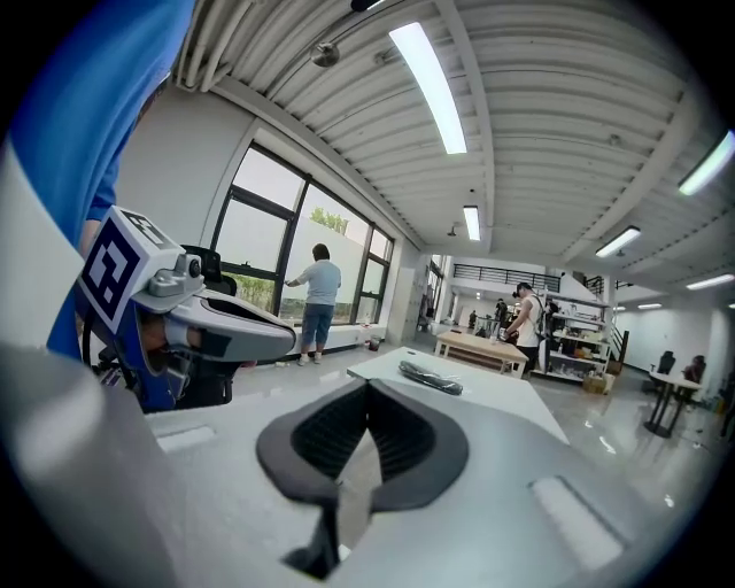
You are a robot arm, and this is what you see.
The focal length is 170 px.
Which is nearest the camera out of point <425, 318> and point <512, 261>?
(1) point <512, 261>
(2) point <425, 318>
(1) point <512, 261>
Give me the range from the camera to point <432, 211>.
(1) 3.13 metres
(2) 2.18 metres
(1) 3.13 metres
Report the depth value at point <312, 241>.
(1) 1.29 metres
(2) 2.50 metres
(2) 2.50 metres
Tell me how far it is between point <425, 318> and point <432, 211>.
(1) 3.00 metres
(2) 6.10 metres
(1) 3.00 metres
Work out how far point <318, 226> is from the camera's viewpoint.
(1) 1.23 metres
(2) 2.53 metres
(2) 2.53 metres
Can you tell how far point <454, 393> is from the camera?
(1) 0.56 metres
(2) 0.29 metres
(1) 0.56 metres
